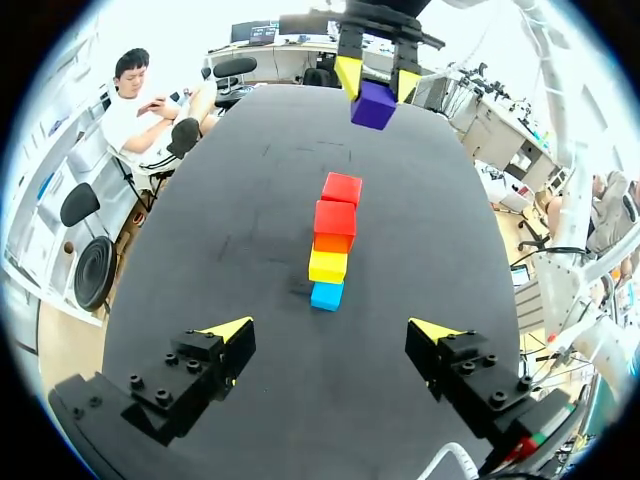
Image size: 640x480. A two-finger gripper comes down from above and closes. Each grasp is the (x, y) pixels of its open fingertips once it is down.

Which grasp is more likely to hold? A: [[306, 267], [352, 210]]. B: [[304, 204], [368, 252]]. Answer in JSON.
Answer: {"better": "B", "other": "finger_hits_object"}

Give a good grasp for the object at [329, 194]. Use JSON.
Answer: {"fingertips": [[302, 225], [361, 237]]}

